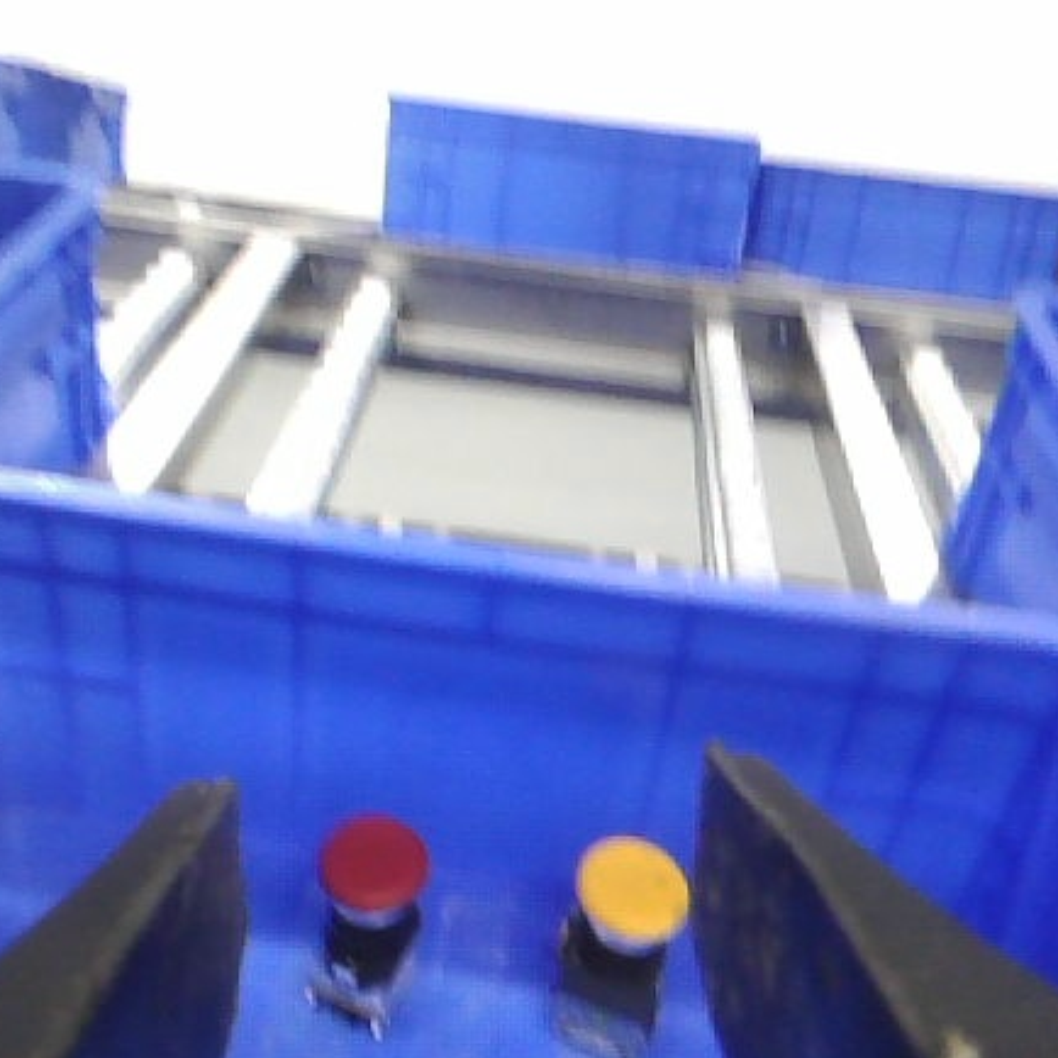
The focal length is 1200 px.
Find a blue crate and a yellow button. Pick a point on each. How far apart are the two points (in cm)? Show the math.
Blue crate: at (552, 188), depth ≈ 143.1 cm
Yellow button: at (632, 891), depth ≈ 41.6 cm
Gap in the image plane ≈ 53.3 cm
Depth gap = 143.1 - 41.6 = 101.5 cm
Distance = √(gap in the image plane² + depth gap²) = √(53.3² + 101.5²) = 114.6 cm
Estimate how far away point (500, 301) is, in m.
1.085
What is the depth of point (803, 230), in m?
1.765
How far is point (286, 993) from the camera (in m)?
0.460
